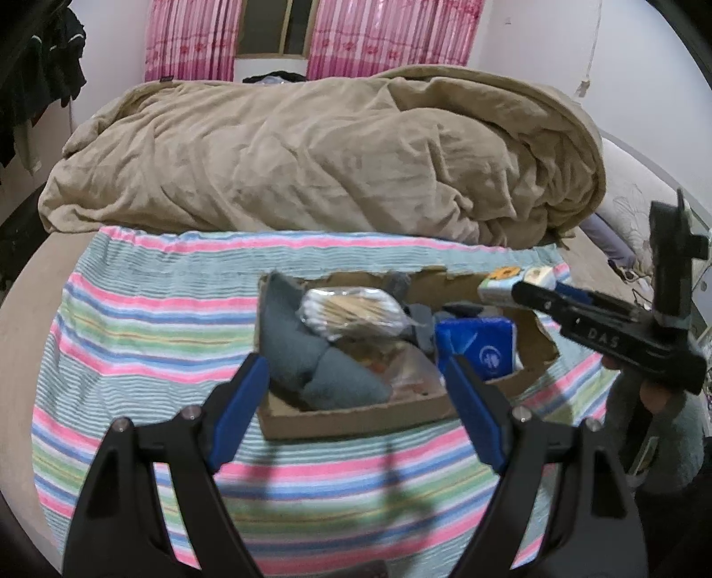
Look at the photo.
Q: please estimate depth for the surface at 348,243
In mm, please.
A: 348mm
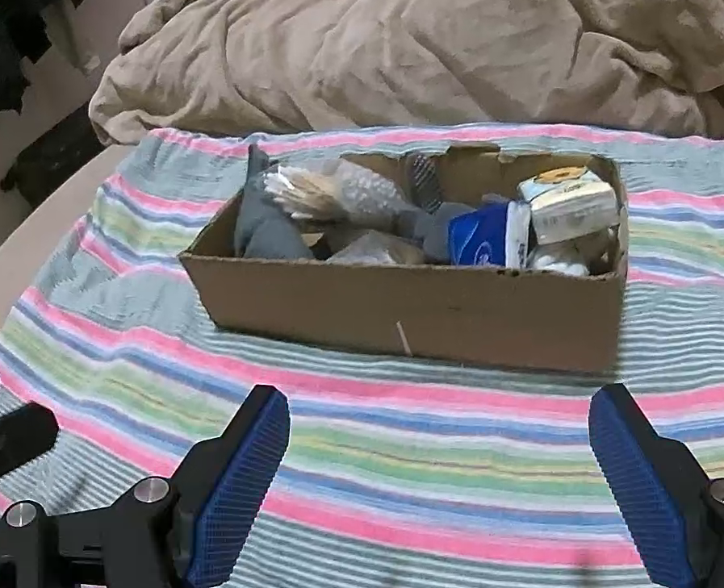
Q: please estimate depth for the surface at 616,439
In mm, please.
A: 92mm
